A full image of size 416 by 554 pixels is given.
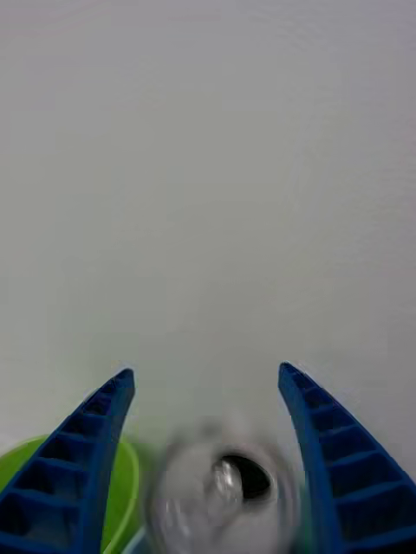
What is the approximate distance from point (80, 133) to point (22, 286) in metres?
0.16

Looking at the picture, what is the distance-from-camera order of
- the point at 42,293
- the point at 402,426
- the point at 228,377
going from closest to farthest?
the point at 402,426 → the point at 228,377 → the point at 42,293

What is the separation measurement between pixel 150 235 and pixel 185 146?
2.44 inches

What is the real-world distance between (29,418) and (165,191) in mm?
326

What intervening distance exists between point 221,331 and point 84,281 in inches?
4.82

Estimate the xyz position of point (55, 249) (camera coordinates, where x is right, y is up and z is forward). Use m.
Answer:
(-0.122, 0.025, 0.279)

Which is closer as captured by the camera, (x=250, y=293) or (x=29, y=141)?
(x=250, y=293)

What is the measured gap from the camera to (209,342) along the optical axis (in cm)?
23.7

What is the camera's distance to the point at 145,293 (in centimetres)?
25.0

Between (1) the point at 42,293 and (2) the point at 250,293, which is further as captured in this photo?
(1) the point at 42,293

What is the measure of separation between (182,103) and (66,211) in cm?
12.2

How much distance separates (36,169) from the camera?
25.9cm

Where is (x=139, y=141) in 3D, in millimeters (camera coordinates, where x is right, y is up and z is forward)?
(-41, 87, 214)

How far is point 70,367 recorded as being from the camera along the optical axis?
328 mm

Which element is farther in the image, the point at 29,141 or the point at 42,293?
the point at 42,293

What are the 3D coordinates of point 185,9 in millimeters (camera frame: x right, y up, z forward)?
(-10, 148, 184)

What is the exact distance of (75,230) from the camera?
261 mm

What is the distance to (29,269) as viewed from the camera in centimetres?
30.6

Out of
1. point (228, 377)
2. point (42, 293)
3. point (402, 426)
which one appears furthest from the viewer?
point (42, 293)

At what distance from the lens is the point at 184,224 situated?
0.718ft

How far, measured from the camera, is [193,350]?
0.25 metres

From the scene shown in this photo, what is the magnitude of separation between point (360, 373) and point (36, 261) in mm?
267

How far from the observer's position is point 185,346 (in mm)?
249
